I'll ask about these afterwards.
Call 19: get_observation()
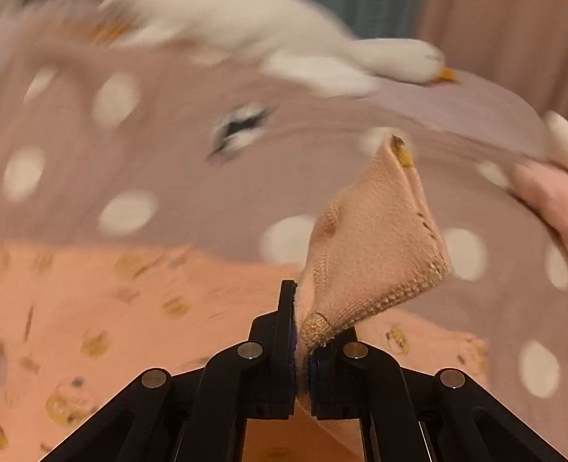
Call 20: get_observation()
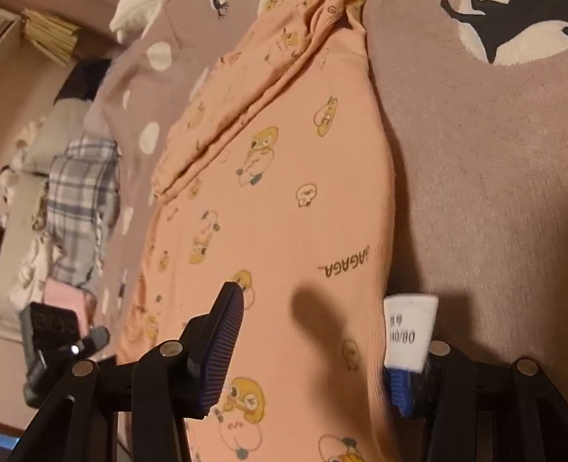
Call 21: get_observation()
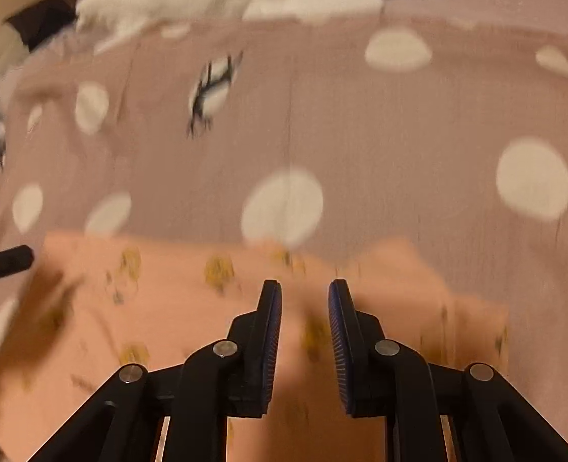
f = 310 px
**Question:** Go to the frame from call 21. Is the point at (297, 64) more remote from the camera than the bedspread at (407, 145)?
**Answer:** Yes.

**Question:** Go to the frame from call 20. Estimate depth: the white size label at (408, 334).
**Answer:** The white size label at (408, 334) lies at roughly 7.9 centimeters from the camera.

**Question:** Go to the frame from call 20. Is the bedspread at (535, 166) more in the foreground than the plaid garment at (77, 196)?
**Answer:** Yes.

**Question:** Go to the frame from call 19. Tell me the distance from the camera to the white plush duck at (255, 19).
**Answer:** Seen from the camera, the white plush duck at (255, 19) lies at a depth of 45.9 centimeters.

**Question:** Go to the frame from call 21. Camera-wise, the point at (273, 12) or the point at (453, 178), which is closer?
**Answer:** Of the point at (453, 178) and the point at (273, 12), the one nearer the lens is the point at (453, 178).

